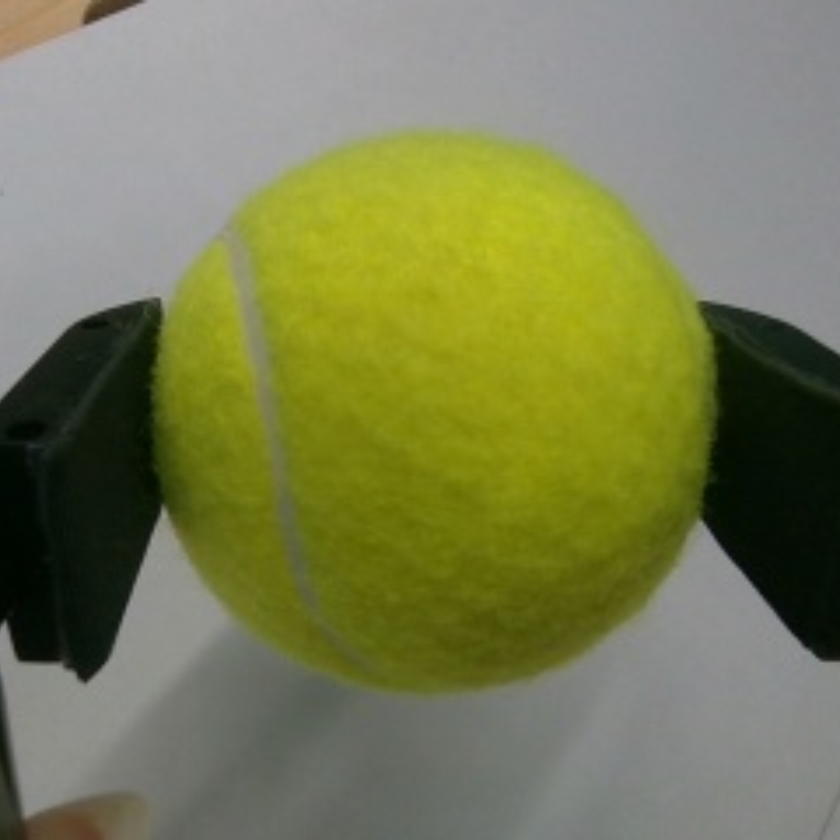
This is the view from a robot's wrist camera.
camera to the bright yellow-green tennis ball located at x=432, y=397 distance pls 6.0 cm
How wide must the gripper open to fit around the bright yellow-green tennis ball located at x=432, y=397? 5.5 cm
